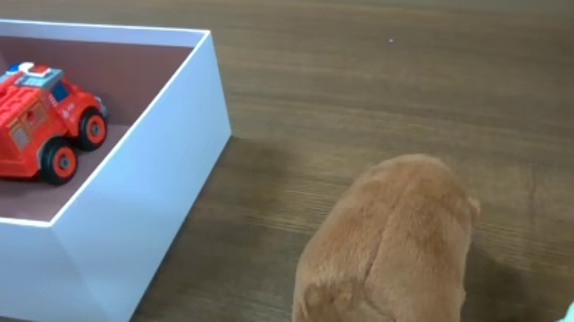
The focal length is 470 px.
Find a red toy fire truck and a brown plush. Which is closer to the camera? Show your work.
Red toy fire truck: at (32, 117), depth ≈ 31.8 cm
Brown plush: at (379, 286), depth ≈ 19.5 cm
Comparison: 19.5 < 31.8
Closer to the camera: brown plush
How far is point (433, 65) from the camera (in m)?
0.47
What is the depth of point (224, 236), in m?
0.31
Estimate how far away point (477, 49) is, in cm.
49.3
